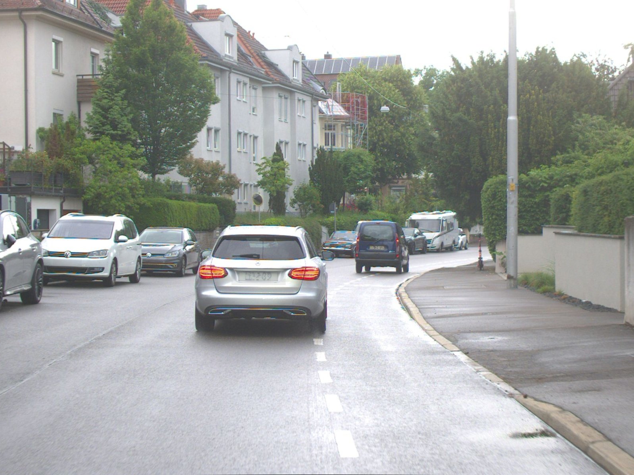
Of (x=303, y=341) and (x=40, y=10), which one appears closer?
(x=303, y=341)

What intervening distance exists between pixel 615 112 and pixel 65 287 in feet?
94.7

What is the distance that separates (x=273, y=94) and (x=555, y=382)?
6839cm

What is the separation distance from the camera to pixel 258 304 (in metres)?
17.1

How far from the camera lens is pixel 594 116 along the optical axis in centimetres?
5036

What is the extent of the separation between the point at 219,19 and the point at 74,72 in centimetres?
1849

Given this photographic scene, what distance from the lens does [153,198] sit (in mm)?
53887

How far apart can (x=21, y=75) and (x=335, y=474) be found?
4838cm

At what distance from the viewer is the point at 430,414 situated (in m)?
10.2

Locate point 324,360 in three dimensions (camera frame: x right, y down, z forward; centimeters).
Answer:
(8, 130, 1451)

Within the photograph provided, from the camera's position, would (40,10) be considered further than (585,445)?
Yes

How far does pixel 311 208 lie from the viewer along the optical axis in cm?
7796

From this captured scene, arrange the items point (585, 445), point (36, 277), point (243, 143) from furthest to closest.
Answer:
point (243, 143), point (36, 277), point (585, 445)

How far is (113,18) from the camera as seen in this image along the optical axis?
60.8 m

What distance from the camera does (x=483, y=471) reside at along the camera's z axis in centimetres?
803

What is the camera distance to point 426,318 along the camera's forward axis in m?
21.2

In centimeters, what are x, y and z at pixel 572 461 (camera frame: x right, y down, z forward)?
(155, 135, 826)

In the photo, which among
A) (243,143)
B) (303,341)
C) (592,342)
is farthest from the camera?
(243,143)

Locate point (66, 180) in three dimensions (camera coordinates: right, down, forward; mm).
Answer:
(-9208, -2082, 49784)

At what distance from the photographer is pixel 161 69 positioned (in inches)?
2185

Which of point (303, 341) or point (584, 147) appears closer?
point (303, 341)

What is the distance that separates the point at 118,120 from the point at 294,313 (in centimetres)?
3859

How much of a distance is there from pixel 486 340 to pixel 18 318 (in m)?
6.76
